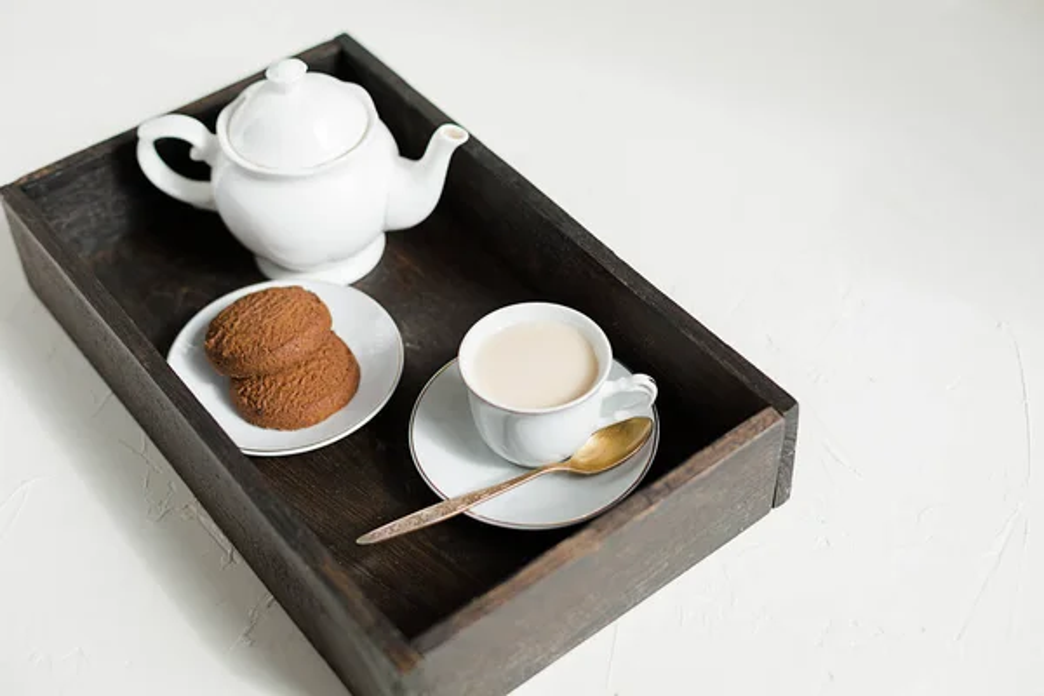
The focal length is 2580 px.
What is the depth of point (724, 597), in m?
1.477
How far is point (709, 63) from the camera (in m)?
1.866
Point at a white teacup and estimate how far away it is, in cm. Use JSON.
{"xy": [555, 420], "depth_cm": 145.2}
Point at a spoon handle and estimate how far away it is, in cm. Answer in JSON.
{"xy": [449, 508], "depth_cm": 145.5}
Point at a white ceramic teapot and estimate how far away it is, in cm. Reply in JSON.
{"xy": [305, 173], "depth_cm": 156.5}
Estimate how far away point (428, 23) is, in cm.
192.6
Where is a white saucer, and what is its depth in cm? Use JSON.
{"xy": [482, 467], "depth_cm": 149.7}
